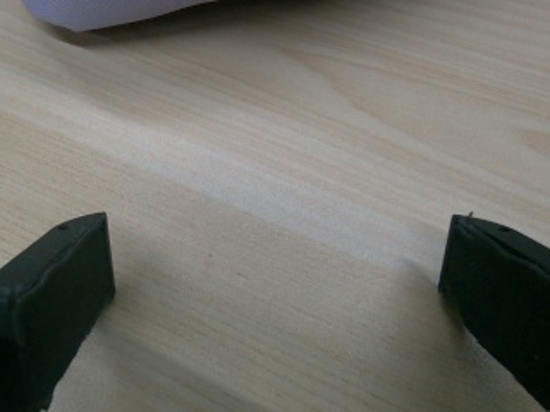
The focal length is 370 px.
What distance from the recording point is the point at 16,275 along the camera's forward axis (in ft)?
0.182

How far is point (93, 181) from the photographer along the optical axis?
112mm

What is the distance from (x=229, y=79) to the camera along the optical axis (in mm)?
137

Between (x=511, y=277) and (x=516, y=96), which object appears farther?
(x=516, y=96)

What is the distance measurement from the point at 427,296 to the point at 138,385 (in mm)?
78

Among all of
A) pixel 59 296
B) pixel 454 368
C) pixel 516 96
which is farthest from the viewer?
pixel 516 96

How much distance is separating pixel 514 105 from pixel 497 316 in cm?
9.7

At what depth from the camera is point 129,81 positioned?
0.437ft

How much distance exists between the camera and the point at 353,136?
0.420ft

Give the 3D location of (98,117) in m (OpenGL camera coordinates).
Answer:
(-0.061, 0.031, -0.124)

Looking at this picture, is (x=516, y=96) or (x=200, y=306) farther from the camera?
(x=516, y=96)

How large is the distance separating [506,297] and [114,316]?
0.088 metres

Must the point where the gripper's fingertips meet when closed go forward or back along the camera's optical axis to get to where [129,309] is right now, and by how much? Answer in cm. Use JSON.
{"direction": "back", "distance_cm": 1.7}

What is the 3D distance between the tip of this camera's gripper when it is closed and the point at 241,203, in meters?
0.012

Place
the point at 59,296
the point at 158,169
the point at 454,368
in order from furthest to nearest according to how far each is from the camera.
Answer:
the point at 158,169 > the point at 454,368 > the point at 59,296

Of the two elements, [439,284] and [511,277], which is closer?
[511,277]

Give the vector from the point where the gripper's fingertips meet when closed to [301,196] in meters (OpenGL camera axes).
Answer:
(0.009, 0.009, -0.003)

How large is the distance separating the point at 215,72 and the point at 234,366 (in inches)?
4.00

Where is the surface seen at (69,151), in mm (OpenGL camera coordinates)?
(-68, 18, -117)

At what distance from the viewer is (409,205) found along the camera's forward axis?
0.117 m

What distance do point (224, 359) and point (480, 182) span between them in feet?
0.311

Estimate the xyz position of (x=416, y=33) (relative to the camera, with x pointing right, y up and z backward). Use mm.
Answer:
(57, 70, -156)

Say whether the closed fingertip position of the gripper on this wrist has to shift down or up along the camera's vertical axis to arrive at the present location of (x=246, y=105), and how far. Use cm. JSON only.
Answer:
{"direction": "up", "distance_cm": 4.2}

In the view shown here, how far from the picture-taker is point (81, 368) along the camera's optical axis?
3.46 inches

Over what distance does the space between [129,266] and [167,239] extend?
13 mm

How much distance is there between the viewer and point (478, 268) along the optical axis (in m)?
0.079

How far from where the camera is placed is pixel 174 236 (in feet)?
0.348
